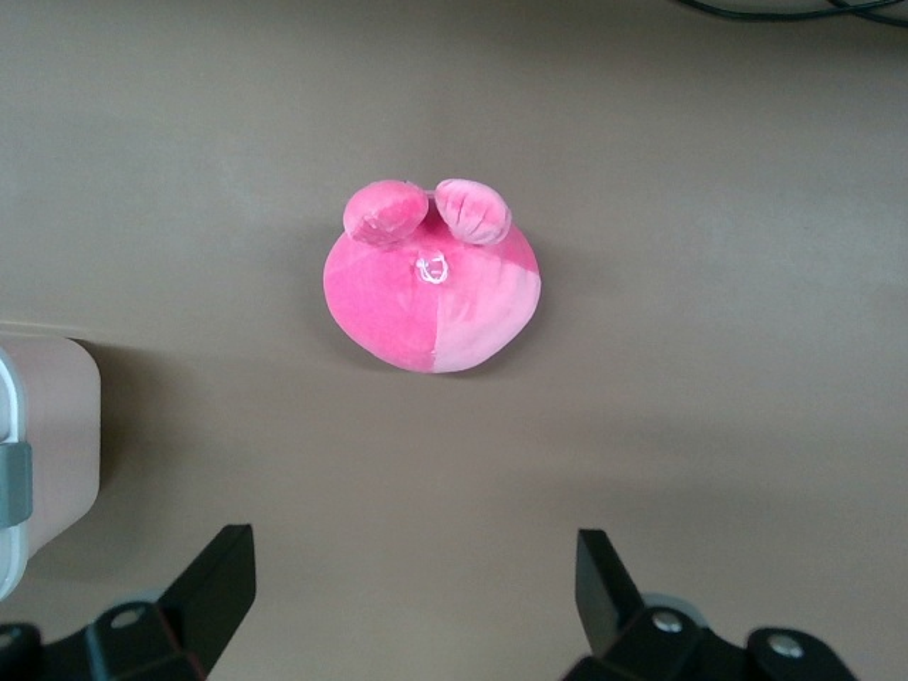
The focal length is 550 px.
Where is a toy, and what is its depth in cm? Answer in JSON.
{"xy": [433, 291], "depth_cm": 40.3}
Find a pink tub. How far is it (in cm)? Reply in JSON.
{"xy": [51, 427], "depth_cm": 46.8}
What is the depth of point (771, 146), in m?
0.53
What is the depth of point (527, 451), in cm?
56.6
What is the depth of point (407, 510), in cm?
57.4
